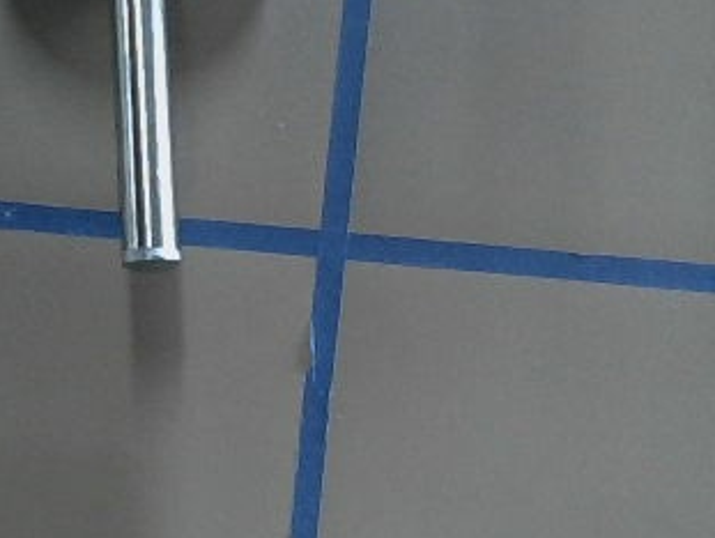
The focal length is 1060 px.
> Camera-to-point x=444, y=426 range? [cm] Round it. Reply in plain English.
Depth: 38 centimetres.
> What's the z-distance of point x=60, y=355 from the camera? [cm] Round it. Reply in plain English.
Roughly 38 centimetres from the viewpoint.
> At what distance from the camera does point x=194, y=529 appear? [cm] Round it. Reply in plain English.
It's about 37 centimetres away.
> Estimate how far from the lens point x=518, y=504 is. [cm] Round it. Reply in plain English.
38 centimetres, roughly.
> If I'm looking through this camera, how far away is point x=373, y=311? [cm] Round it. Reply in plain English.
Depth: 39 centimetres.
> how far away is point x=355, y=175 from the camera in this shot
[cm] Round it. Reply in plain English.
39 centimetres from the camera.
